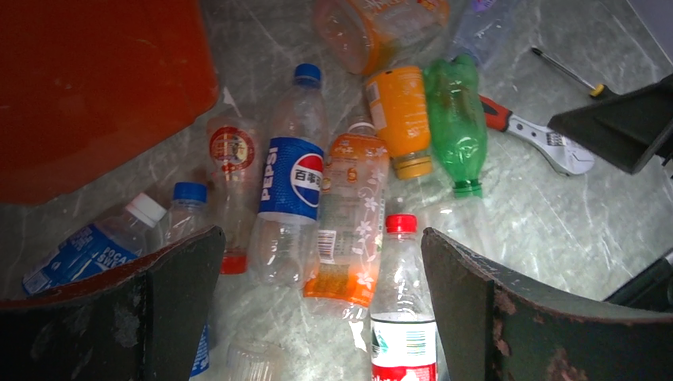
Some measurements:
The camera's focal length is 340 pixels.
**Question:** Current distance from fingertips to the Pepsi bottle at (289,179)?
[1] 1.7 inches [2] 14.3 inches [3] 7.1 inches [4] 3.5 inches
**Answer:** 3

